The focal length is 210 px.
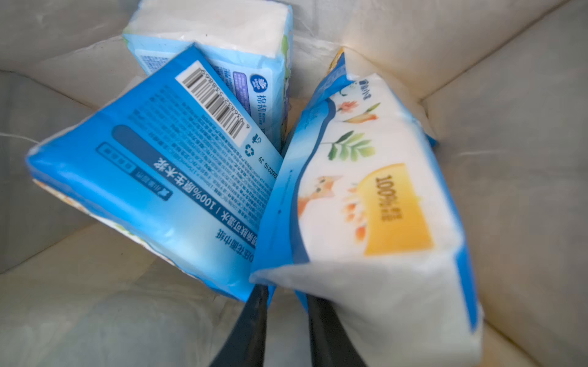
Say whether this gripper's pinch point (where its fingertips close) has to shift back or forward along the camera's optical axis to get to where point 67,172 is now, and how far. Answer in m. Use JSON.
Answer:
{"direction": "back", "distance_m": 0.023}

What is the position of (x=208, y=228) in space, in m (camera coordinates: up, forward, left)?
(-0.025, 0.104, 0.040)

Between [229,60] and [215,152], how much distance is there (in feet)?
0.161

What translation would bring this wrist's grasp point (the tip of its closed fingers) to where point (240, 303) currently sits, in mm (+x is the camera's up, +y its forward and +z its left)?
(-60, 95, 44)

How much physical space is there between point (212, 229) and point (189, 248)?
0.53 inches

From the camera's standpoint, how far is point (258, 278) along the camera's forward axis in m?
0.089

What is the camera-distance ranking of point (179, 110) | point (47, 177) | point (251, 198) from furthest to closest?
point (251, 198) > point (179, 110) > point (47, 177)

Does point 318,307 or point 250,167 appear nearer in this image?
point 318,307

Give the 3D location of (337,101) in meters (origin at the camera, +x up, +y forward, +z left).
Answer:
(0.043, 0.126, -0.031)

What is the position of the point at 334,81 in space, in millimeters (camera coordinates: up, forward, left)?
(57, 133, -31)

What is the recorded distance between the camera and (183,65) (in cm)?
10.4

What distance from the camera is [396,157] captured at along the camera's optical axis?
77 millimetres

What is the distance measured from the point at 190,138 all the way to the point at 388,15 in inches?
5.14

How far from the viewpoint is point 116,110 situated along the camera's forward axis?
3.29 inches

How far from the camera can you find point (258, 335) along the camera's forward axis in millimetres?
72

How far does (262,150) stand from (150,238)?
7.7 cm

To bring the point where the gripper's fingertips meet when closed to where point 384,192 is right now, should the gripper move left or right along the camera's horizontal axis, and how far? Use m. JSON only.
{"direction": "right", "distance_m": 0.034}

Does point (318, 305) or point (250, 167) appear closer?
point (318, 305)

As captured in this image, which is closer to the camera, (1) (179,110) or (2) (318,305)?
(2) (318,305)

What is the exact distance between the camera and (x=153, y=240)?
8.9 cm

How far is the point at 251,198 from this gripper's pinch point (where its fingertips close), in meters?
0.054

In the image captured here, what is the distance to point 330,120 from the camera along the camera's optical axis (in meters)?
0.116

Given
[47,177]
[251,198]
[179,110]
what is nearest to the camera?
[47,177]

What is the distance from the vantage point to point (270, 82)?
0.406 feet

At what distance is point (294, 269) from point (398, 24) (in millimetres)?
142

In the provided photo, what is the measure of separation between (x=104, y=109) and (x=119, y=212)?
0.039 meters

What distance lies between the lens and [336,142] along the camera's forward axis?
0.323ft
